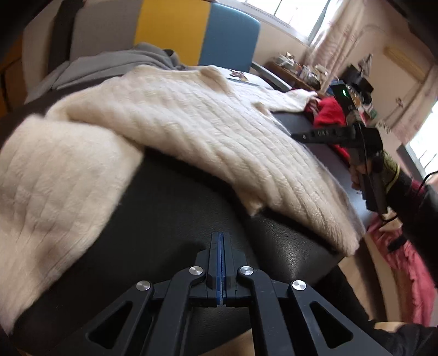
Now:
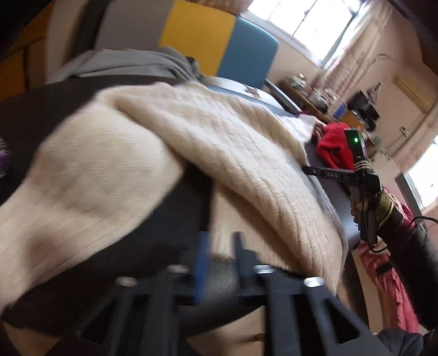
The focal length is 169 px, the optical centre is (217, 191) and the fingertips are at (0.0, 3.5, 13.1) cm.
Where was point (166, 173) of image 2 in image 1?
[120, 168]
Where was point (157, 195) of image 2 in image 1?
[112, 195]
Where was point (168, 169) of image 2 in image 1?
[121, 163]
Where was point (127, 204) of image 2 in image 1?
[84, 212]
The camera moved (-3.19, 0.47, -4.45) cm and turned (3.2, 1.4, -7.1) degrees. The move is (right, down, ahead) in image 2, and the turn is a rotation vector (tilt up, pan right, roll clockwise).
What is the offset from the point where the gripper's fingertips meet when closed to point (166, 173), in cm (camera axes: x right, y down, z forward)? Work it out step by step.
Same point in image 1: (120, 168)
Lens distortion: too large to triangulate
Depth by eye ~ 18.8 cm
Right of the camera ~ -5.9 cm
Down from the camera ~ -2.1 cm
From the fingertips = (right, down, depth) - fingertips = (-5.9, -2.1, 18.8) - (0.0, 3.5, 13.1) = (-5.9, -5.6, 5.7) cm
Would the fingertips close on that exact spot? no
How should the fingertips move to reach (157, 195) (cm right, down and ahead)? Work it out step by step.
Same point in image 1: (112, 195)
Lens distortion: too large to triangulate
Depth by eye ~ 18.1 cm
Right of the camera ~ -6.8 cm
Down from the camera ~ 0.4 cm
From the fingertips = (right, down, depth) - fingertips = (-6.8, 0.4, 18.1) - (0.0, 3.5, 13.1) = (-6.8, -3.1, 5.0) cm
Would the fingertips close on that exact spot? no
